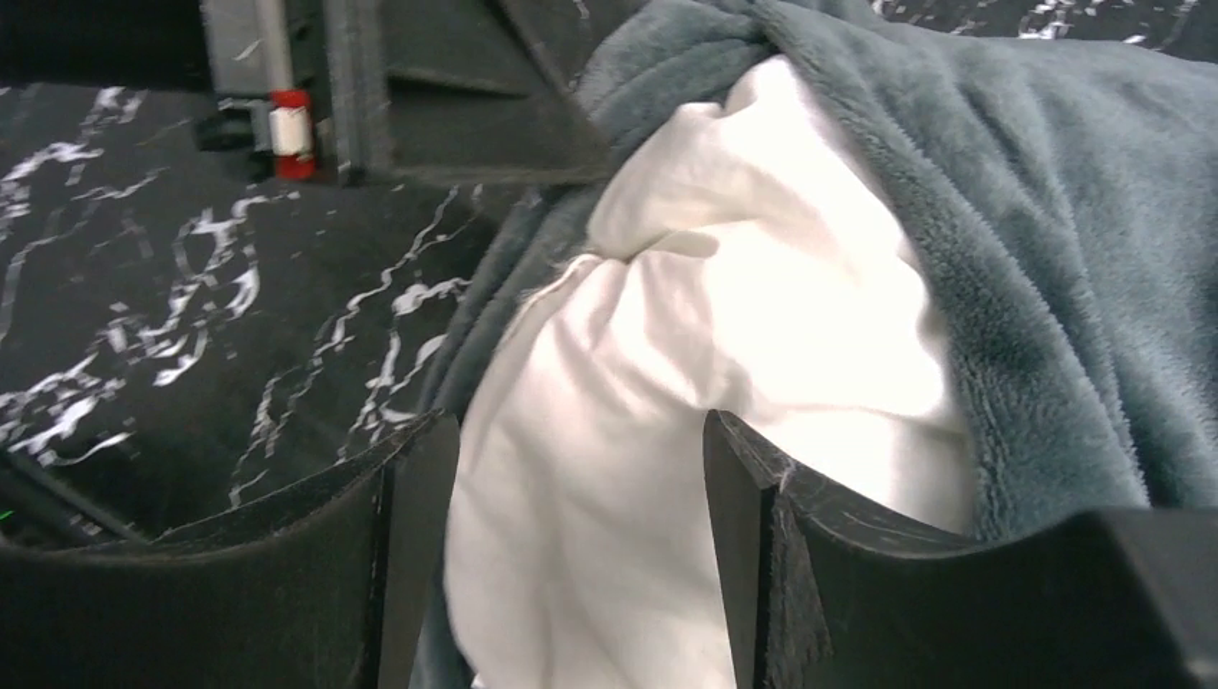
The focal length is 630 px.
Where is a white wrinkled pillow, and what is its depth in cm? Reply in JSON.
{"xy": [674, 358], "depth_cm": 14.9}
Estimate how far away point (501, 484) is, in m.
0.172
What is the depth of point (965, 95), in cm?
16.1
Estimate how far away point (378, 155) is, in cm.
13.3
